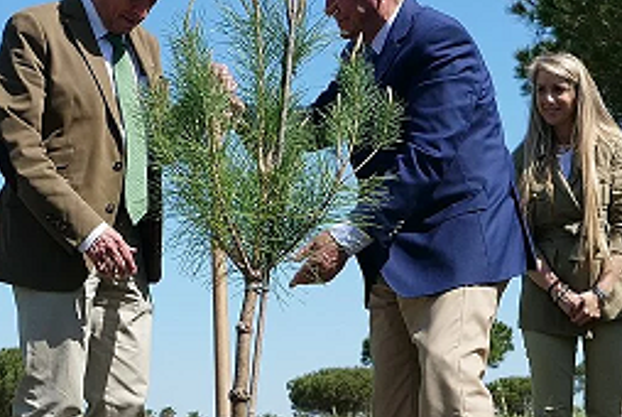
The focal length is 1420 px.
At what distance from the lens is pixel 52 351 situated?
14.2 ft

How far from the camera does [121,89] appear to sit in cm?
453

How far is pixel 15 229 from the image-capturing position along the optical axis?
4.36 m

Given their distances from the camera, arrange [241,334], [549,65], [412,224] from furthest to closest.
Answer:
[549,65]
[412,224]
[241,334]

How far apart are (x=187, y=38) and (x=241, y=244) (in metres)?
0.54

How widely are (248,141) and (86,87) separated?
1.15 m

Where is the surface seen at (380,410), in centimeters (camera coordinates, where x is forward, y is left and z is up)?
(461, -23, -65)

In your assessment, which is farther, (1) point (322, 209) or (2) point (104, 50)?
(2) point (104, 50)

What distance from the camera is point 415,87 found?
429 cm

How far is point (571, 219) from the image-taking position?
18.0ft

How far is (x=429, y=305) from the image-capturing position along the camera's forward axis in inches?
167

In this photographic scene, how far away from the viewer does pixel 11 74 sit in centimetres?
435

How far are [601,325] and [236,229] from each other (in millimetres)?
2502

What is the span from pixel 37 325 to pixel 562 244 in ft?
6.99

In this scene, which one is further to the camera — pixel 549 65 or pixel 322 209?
pixel 549 65

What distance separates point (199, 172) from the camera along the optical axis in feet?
11.1

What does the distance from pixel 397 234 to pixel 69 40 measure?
1.18 metres

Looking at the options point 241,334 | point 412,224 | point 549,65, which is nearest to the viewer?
point 241,334

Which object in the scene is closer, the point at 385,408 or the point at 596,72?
the point at 385,408

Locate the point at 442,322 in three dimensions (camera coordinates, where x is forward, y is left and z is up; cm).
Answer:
(422, -39, -34)

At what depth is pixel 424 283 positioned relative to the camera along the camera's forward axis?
4.23 m

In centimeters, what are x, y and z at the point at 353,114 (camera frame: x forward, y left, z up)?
(356, -11, 24)

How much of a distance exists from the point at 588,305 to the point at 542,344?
0.86ft
